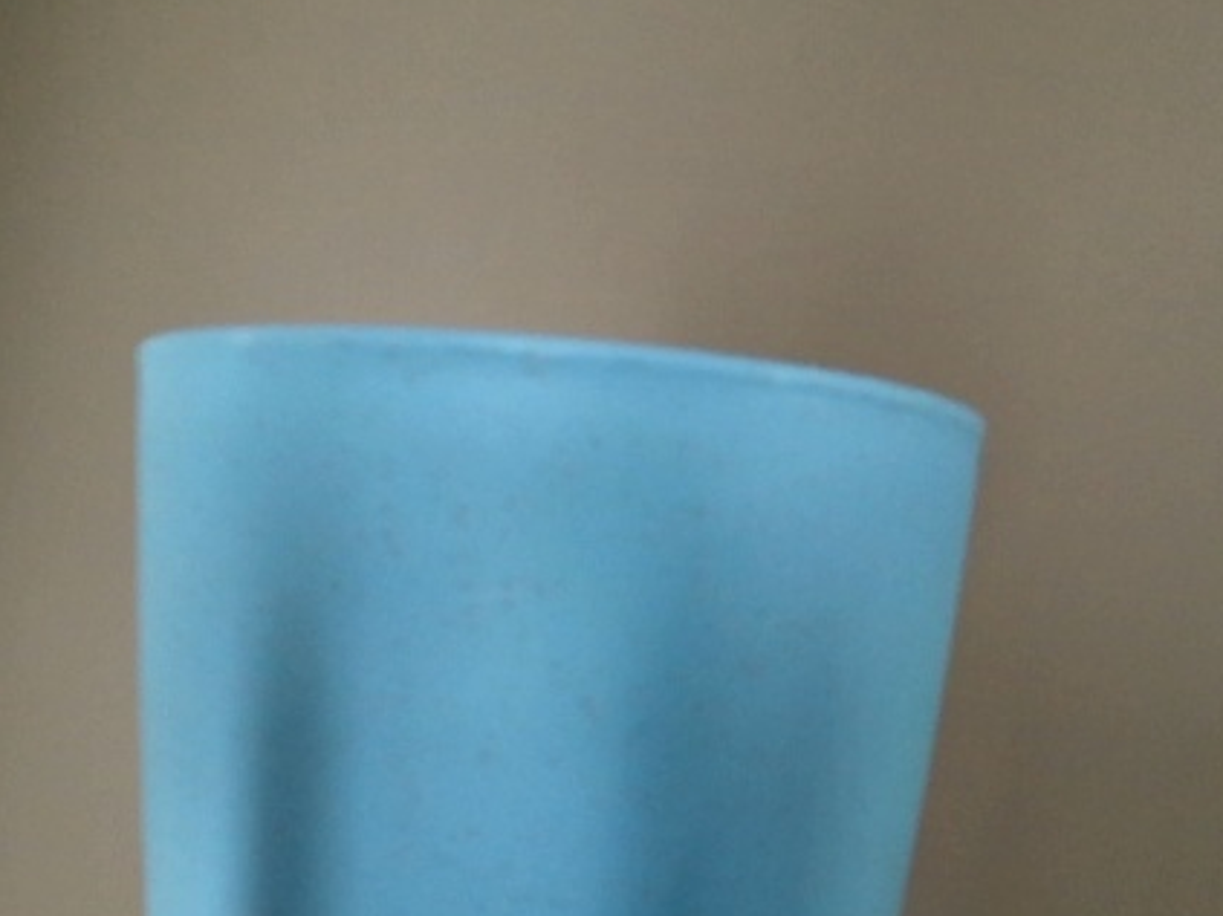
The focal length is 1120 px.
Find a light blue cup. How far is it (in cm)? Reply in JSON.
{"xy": [547, 642], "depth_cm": 10.7}
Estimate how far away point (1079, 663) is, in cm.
49.6
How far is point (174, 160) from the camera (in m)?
0.50
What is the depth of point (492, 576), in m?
0.11
